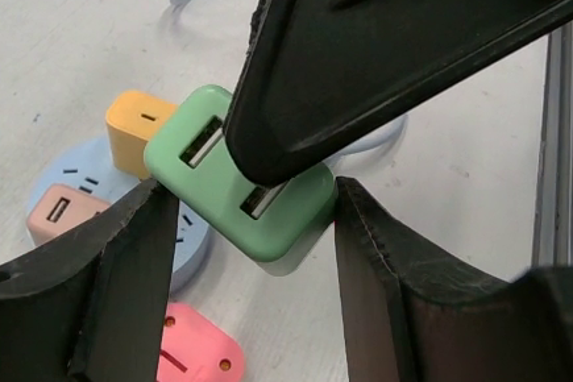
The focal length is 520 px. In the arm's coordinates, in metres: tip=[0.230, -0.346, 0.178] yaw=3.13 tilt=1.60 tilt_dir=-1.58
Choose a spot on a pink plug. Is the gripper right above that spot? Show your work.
Pink plug: pixel (202, 361)
Spot straight below the gripper: (257, 188)
Error right in the picture ≈ -0.009 m
Error up in the picture ≈ -0.004 m
Picture right, in the arm's axes = (cos(yaw), sin(yaw)) = (cos(3.13), sin(3.13)) = (-1.000, 0.012)
Picture up, in the arm's axes = (-sin(yaw), cos(yaw)) = (-0.012, -1.000)
Move = error right × picture right + error up × picture up = -0.009 × (-1.000, 0.012) + (-0.004) × (-0.012, -1.000) = (0.009, 0.004) m
Target = tip + move = (0.230, -0.346) + (0.009, 0.004) = (0.239, -0.342) m
Distance to move = √(0.009² + 0.004²) = 0.010 m
Lined up (within 0.02 m)? 0.010 < 0.02, so yes
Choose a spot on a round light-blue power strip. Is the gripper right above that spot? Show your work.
Round light-blue power strip: pixel (84, 167)
Spot straight below the gripper: (257, 188)
Error right in the picture ≈ -0.086 m
Error up in the picture ≈ 0.093 m
Picture right, in the arm's axes = (cos(yaw), sin(yaw)) = (cos(3.13), sin(3.13)) = (-1.000, 0.012)
Picture up, in the arm's axes = (-sin(yaw), cos(yaw)) = (-0.012, -1.000)
Move = error right × picture right + error up × picture up = -0.086 × (-1.000, 0.012) + 0.093 × (-0.012, -1.000) = (0.085, -0.094) m
Target = tip + move = (0.230, -0.346) + (0.085, -0.094) = (0.315, -0.440) m
Distance to move = √(0.085² + (-0.094)²) = 0.127 m
Lined up (within 0.02 m)? 0.127 ≥ 0.02, so no
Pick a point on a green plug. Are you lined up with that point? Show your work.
Green plug: pixel (275, 224)
Spot straight below the gripper: (257, 188)
Error right in the picture ≈ 0.001 m
Error up in the picture ≈ -0.028 m
Picture right, in the arm's axes = (cos(yaw), sin(yaw)) = (cos(3.13), sin(3.13)) = (-1.000, 0.012)
Picture up, in the arm's axes = (-sin(yaw), cos(yaw)) = (-0.012, -1.000)
Move = error right × picture right + error up × picture up = 0.001 × (-1.000, 0.012) + (-0.028) × (-0.012, -1.000) = (-0.001, 0.028) m
Target = tip + move = (0.230, -0.346) + (-0.001, 0.028) = (0.229, -0.318) m
Distance to move = √((-0.001)² + 0.028²) = 0.028 m
Lined up (within 0.02 m)? 0.028 ≥ 0.02, so no
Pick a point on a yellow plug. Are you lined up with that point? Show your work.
Yellow plug: pixel (135, 117)
Spot straight below the gripper: (257, 188)
Error right in the picture ≈ -0.057 m
Error up in the picture ≈ 0.097 m
Picture right, in the arm's axes = (cos(yaw), sin(yaw)) = (cos(3.13), sin(3.13)) = (-1.000, 0.012)
Picture up, in the arm's axes = (-sin(yaw), cos(yaw)) = (-0.012, -1.000)
Move = error right × picture right + error up × picture up = -0.057 × (-1.000, 0.012) + 0.097 × (-0.012, -1.000) = (0.056, -0.098) m
Target = tip + move = (0.230, -0.346) + (0.056, -0.098) = (0.286, -0.444) m
Distance to move = √(0.056² + (-0.098)²) = 0.113 m
Lined up (within 0.02 m)? 0.113 ≥ 0.02, so no
